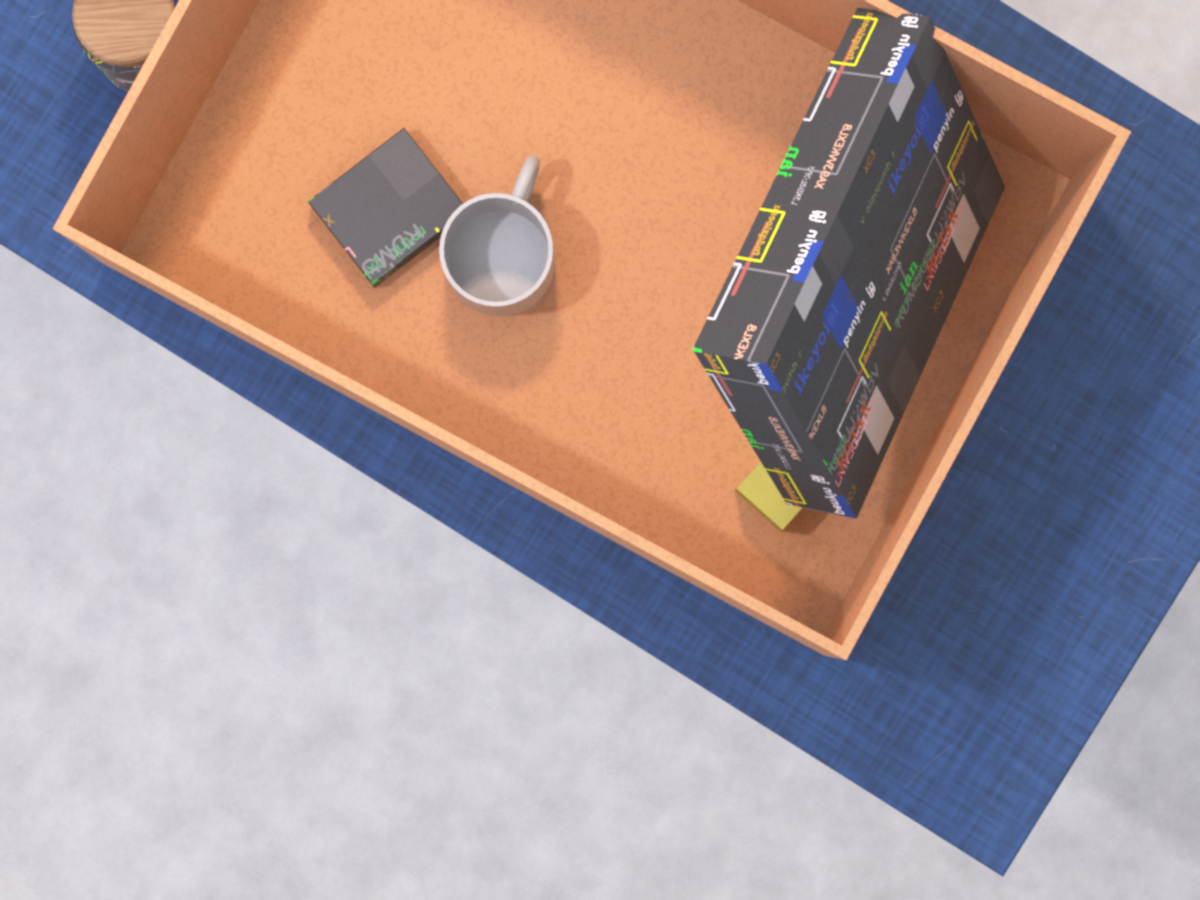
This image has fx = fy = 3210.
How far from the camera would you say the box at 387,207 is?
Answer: It's about 2.33 m away.
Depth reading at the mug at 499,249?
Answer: Around 2.35 m.
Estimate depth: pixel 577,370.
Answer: 2.35 m, roughly.
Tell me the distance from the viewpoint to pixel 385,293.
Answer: Maybe 2.35 m.
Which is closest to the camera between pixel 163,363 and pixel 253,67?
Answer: Pretty sure it's pixel 253,67.
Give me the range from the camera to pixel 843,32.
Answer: I'd estimate 2.28 m.
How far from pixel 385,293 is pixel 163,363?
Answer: About 0.90 m apart.
